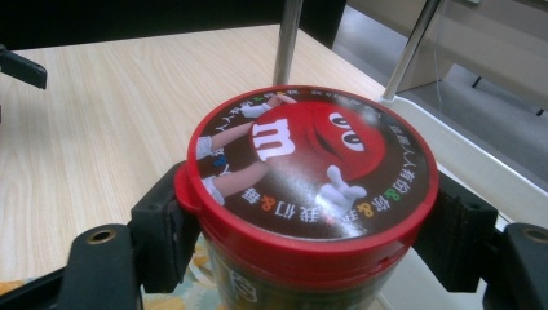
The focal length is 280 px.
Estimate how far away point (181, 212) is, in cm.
7.6
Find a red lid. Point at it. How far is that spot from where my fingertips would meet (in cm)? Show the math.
Where the fingertips would meet: at (295, 176), depth ≈ 11.2 cm
Red lid: at (306, 177), depth ≈ 7.0 cm
Forward = object depth - fingertip depth = 7.0 - 11.2 = -4.2 cm
Right of the fingertips ≈ -0.1 cm
Down from the fingertips ≈ -0.3 cm
Total distance = √(forward² + right² + down²) = √((-4.2)² + (-0.1)² + (-0.3)²) = 4.2 cm
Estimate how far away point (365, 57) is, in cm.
208.7
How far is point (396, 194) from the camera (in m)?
0.069
